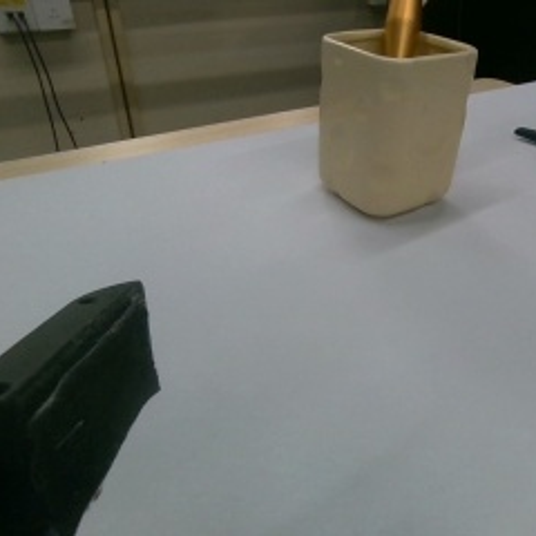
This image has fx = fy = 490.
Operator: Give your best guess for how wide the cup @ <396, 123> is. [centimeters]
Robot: 9.6
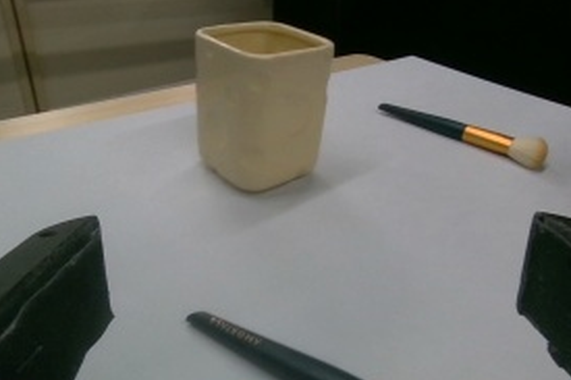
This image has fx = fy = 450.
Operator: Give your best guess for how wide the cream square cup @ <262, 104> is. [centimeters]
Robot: 9.5
